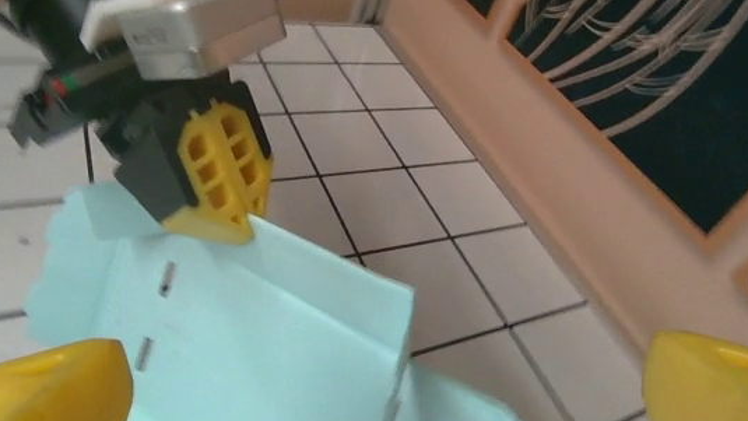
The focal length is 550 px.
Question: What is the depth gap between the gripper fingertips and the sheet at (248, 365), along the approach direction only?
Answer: 12.6 cm

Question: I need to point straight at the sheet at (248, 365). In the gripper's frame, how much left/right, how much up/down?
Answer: 6.3 cm left; 13.5 cm down

